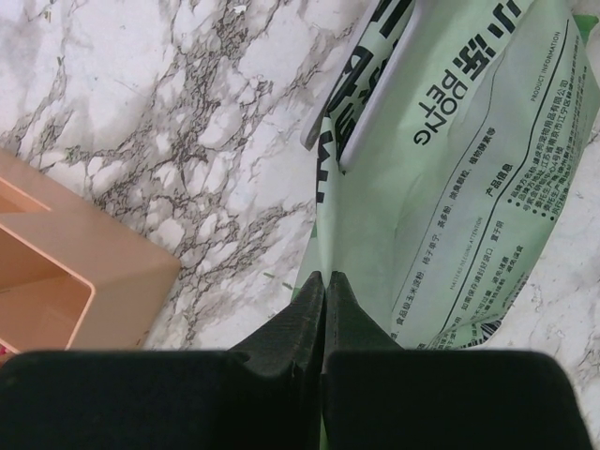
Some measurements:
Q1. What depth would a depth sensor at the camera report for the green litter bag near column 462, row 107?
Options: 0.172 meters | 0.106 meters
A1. 0.172 meters

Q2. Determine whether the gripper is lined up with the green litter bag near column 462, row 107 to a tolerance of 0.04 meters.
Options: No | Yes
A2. No

